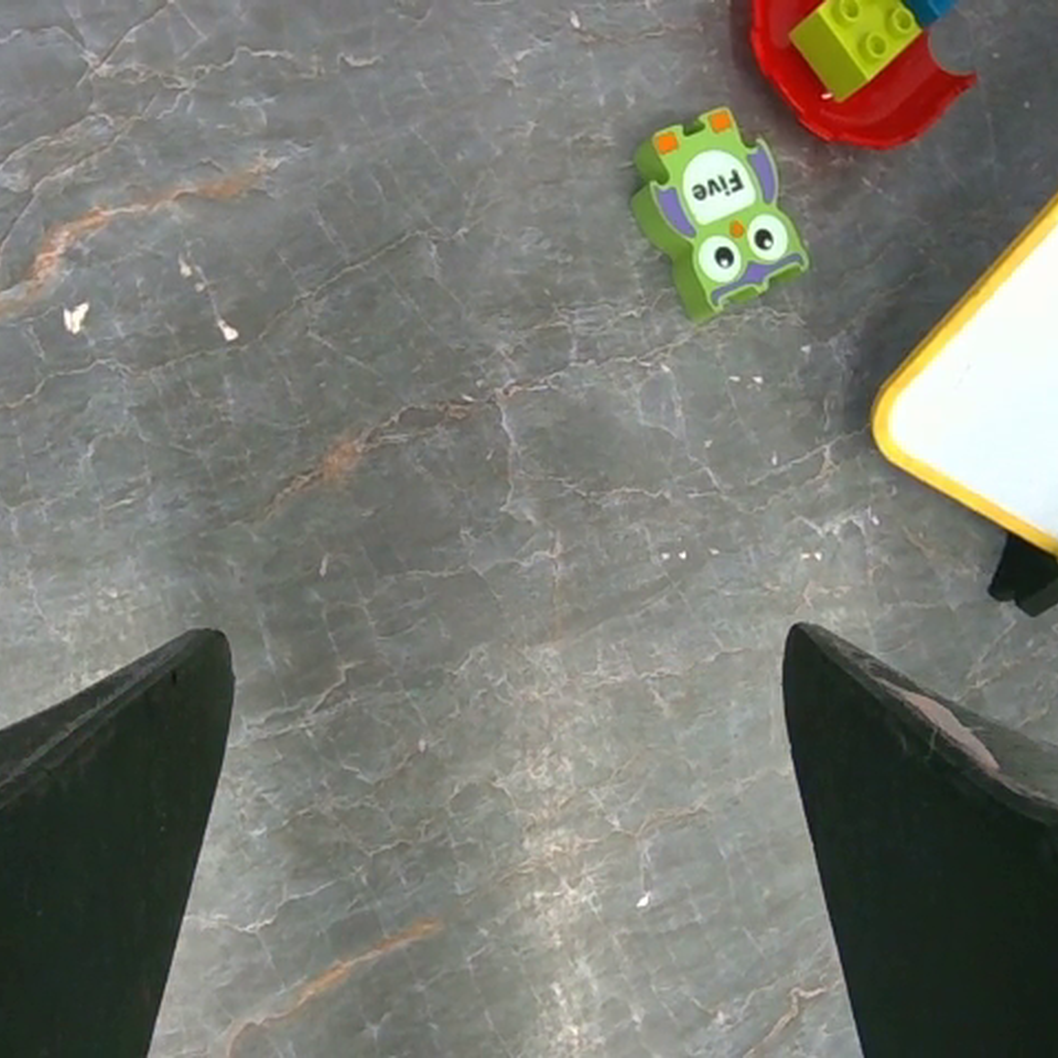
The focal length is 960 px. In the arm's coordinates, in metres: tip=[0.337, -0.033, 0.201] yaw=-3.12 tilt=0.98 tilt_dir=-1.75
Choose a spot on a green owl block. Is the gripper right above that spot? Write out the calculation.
Green owl block: pixel (704, 208)
Spot straight below the gripper: (356, 622)
Offset right in the picture ≈ 0.125 m
Offset up in the picture ≈ 0.152 m
Picture right, in the arm's axes = (cos(yaw), sin(yaw)) = (cos(-3.12), sin(-3.12)) = (-1.000, -0.022)
Picture up, in the arm's axes = (-sin(yaw), cos(yaw)) = (0.022, -1.000)
Move = offset right × picture right + offset up × picture up = 0.125 × (-1.000, -0.022) + 0.152 × (0.022, -1.000) = (-0.122, -0.155) m
Goal = tip + move = (0.337, -0.033) + (-0.122, -0.155) = (0.215, -0.188) m
Length of the move = √((-0.122)² + (-0.155)²) = 0.197 m
Lined up (within 0.02 m)? 0.197 ≥ 0.02, so no
